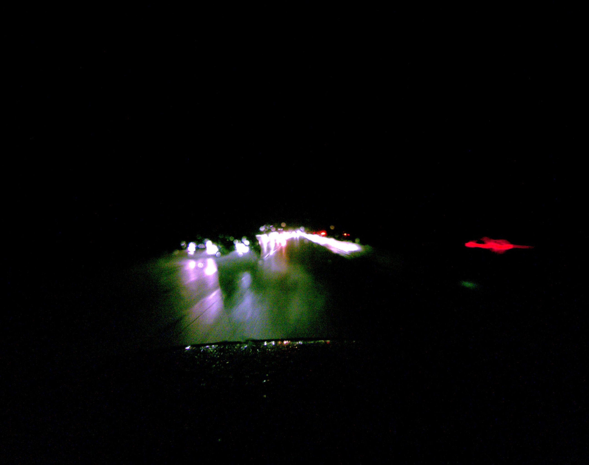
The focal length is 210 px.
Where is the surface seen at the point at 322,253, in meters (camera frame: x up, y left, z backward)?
(-1.39, -1.98, -15.48)

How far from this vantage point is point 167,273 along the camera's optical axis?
9.46m

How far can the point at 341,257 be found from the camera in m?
12.7

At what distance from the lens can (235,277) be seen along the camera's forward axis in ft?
26.7

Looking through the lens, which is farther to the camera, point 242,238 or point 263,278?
point 242,238

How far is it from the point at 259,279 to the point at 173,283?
294cm

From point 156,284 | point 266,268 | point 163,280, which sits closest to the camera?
point 156,284

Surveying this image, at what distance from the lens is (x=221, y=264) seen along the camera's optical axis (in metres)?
9.82

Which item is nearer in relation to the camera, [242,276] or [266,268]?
[242,276]

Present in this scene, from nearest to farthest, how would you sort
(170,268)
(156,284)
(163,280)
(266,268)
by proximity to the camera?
(156,284) < (163,280) < (266,268) < (170,268)

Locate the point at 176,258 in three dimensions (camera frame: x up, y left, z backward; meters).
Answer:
(-1.74, 8.95, -15.58)

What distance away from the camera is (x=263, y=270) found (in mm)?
9370

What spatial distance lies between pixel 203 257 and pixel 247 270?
6.82 meters

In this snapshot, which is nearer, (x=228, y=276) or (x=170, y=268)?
(x=228, y=276)

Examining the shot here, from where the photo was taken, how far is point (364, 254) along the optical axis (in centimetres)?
912

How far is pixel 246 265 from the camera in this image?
10834 millimetres

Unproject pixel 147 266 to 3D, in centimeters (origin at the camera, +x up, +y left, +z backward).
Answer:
(-179, 846, -1179)

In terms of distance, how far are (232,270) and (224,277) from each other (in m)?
1.59

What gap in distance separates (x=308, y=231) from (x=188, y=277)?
6745mm

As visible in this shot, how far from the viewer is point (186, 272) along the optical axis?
939 centimetres

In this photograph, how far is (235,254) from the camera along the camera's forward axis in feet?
32.7

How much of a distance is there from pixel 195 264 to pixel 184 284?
16.8ft

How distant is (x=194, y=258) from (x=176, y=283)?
7414 mm
